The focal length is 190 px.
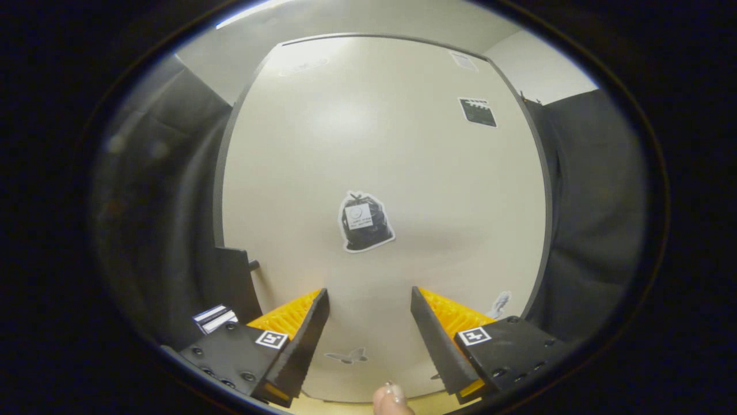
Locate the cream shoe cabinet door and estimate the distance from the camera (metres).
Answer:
(380, 150), 0.147 metres

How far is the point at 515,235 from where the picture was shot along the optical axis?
0.147m

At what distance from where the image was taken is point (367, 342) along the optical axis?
0.140 m

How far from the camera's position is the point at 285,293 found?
14.0 cm

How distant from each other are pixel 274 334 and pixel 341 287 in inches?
3.24

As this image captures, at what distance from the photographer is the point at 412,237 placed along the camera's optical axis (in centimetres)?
14.5

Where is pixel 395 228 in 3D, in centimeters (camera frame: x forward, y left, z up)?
(14.5, -1.7, -1.2)

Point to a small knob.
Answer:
(255, 266)

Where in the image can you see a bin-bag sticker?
(365, 223)

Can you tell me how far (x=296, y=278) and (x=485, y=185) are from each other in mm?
190

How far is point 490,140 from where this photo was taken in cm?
15.1

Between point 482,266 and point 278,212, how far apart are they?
7.33 inches

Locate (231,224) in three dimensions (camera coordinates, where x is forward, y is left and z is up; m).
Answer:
(0.140, 0.133, -0.010)

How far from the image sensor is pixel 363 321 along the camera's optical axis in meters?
0.141

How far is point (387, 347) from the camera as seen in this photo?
140 millimetres

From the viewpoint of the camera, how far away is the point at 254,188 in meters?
0.143

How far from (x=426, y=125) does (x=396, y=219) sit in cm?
10.2
